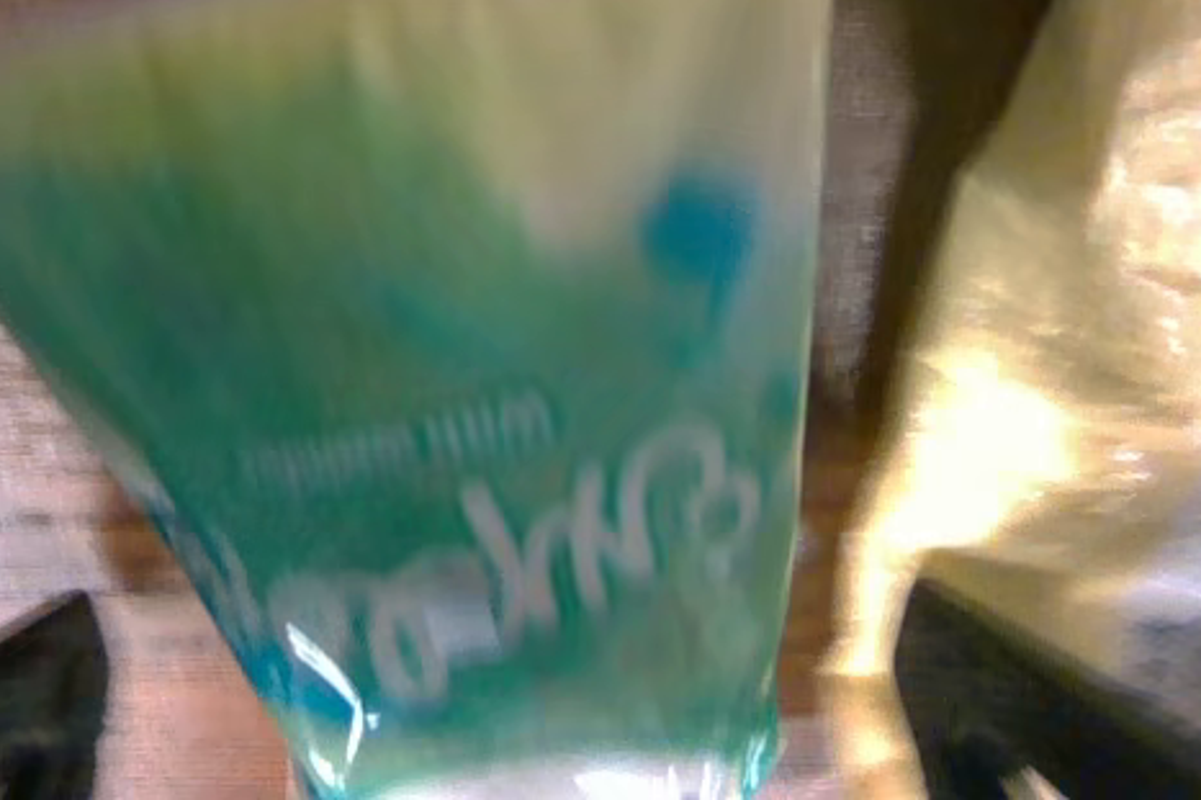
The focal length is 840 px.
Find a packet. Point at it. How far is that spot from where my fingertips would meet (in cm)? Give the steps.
Where the fingertips would meet: at (498, 633), depth ≈ 9.5 cm
Packet: at (369, 204), depth ≈ 7.0 cm
Ahead = object depth - fingertip depth = 7.0 - 9.5 = -2.5 cm
Right of the fingertips ≈ -1.1 cm
Down from the fingertips ≈ -4.5 cm
Total distance = √(ahead² + right² + down²) = √((-2.5)² + (-1.1)² + (-4.5)²) = 5.3 cm
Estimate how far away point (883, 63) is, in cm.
7.4
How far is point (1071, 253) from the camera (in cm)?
8.3
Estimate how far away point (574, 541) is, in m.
0.091
